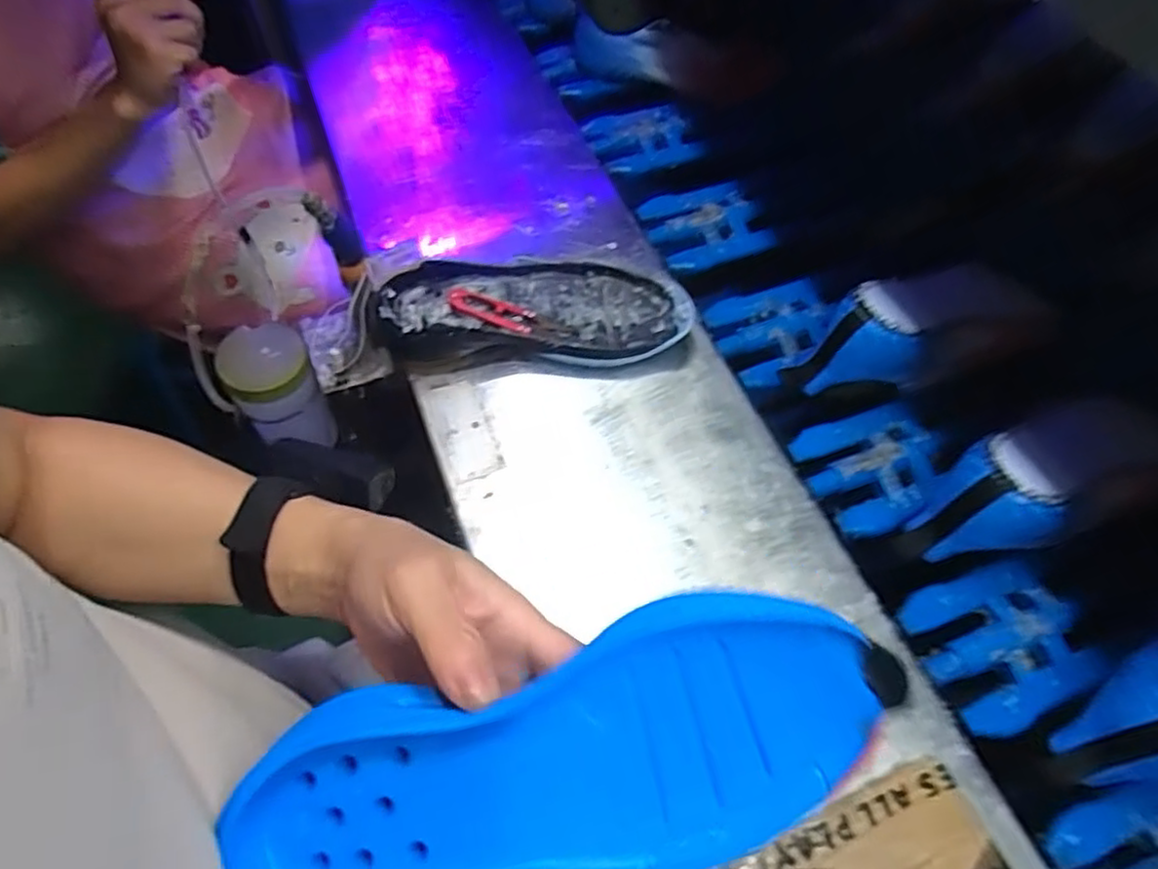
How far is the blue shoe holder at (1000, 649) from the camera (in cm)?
46.7
